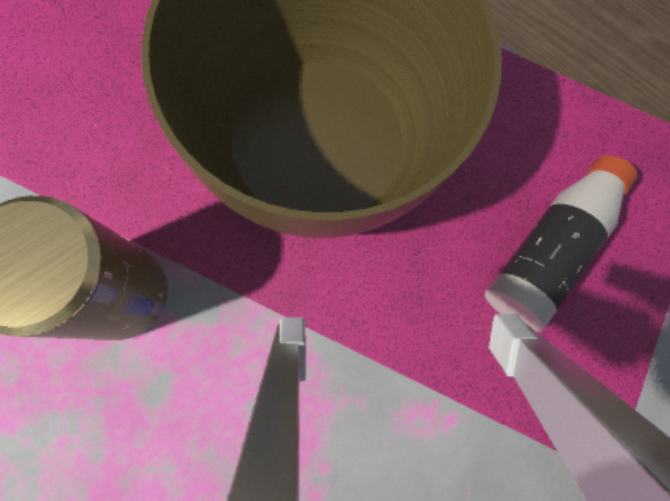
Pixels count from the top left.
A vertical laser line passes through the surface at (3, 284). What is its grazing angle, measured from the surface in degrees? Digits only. 90
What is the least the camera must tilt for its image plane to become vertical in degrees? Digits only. 78
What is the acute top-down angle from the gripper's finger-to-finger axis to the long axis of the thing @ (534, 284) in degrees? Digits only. 49
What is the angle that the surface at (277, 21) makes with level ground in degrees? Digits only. 72
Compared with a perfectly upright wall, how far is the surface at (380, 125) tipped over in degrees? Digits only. 90
